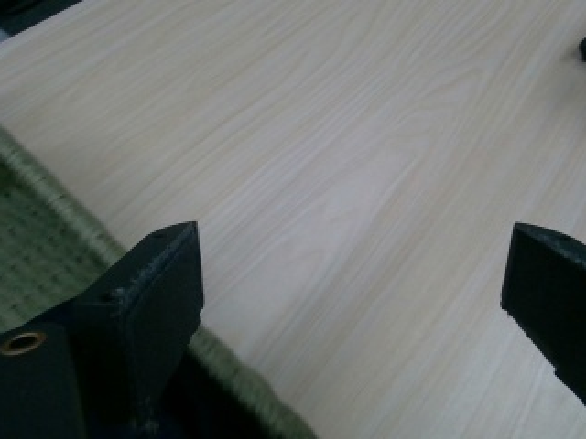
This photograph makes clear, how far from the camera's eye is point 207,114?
0.337 meters

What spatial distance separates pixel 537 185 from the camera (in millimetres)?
295

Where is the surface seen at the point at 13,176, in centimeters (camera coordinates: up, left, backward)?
(3.2, 20.4, -30.4)

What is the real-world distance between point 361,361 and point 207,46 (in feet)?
1.027

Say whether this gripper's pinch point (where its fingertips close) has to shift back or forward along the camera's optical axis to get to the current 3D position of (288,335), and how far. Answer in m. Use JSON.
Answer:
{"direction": "forward", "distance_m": 0.133}

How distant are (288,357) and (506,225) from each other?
18.0cm

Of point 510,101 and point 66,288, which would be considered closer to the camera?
point 66,288

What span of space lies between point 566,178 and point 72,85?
0.422 metres

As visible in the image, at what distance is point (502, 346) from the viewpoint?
0.780 feet

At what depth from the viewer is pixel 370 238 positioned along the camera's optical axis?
0.276m

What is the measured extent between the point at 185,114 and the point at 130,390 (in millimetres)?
302

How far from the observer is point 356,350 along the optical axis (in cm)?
24.0

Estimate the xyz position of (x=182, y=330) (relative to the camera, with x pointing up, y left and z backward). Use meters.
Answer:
(-0.023, 0.023, -0.085)

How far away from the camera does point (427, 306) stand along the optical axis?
0.826ft

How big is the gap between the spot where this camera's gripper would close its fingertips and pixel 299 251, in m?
0.162

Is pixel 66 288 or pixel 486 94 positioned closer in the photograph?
pixel 66 288

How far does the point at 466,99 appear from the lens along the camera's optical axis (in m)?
0.340

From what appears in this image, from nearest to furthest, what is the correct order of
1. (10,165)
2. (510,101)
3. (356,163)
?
(10,165)
(356,163)
(510,101)

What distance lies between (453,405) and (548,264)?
0.180 metres

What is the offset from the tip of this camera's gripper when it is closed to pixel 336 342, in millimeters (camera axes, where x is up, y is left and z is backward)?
(-68, -10, -130)

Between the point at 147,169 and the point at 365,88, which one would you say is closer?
the point at 147,169

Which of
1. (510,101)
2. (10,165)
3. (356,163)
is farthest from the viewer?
(510,101)

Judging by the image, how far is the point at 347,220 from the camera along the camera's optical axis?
0.284 meters

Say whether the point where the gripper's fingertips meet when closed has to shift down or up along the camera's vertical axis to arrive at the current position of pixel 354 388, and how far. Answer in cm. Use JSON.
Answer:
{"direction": "down", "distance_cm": 9.2}

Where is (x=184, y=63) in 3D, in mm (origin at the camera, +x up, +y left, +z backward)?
(144, 99, -370)

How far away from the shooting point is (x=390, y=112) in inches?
13.16

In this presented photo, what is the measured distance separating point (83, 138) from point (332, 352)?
0.257 metres
